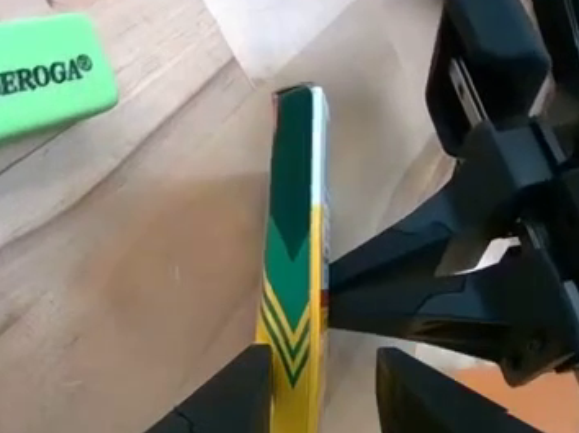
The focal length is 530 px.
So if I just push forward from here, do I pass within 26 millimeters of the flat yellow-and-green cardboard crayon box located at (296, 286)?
yep

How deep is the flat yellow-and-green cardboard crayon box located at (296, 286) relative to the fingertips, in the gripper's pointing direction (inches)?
0.4

